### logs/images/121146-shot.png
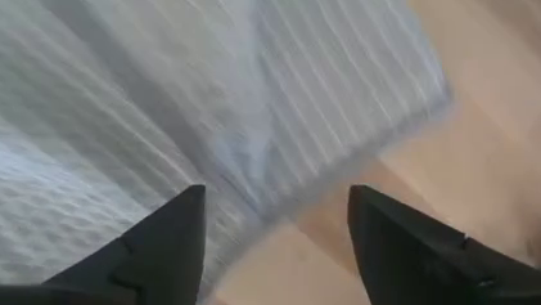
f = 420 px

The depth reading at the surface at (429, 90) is 0.173m.
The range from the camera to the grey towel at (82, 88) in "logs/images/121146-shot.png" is 0.150m.
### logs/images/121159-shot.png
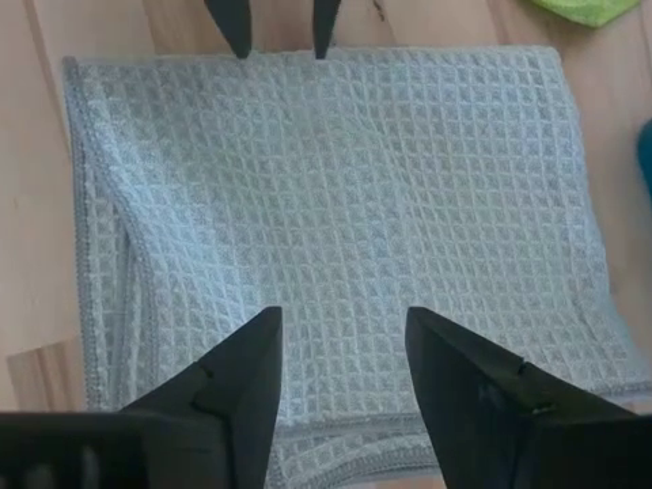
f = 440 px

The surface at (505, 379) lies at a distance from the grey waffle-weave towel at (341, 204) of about 0.132m.
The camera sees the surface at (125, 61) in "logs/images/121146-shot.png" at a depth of 0.150m.
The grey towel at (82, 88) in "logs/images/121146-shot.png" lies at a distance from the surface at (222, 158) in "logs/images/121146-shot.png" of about 0.059m.
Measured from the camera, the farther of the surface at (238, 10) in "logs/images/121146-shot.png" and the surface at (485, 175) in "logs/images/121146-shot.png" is the surface at (485, 175) in "logs/images/121146-shot.png".
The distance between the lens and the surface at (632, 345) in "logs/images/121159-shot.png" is 0.213m.
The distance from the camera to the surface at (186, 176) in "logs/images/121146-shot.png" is 0.163m.
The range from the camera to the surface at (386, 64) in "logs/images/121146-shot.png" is 0.168m.
